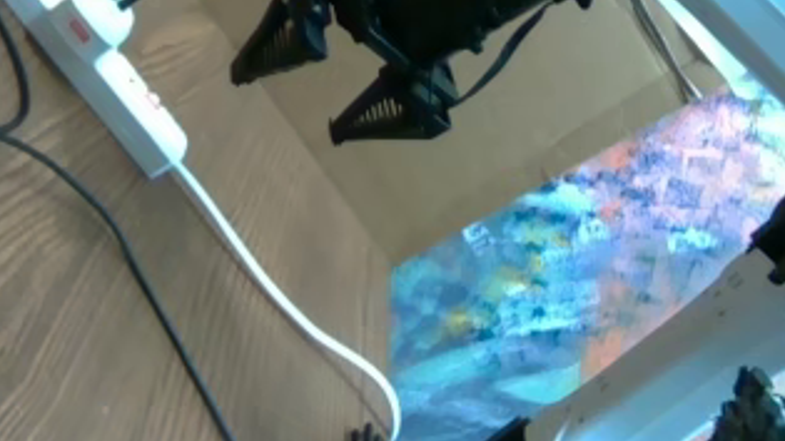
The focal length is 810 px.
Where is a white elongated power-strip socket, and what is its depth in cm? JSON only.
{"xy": [73, 16], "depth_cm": 57.6}
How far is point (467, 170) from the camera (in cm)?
104.9
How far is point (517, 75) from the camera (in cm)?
100.3
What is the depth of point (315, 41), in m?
0.467
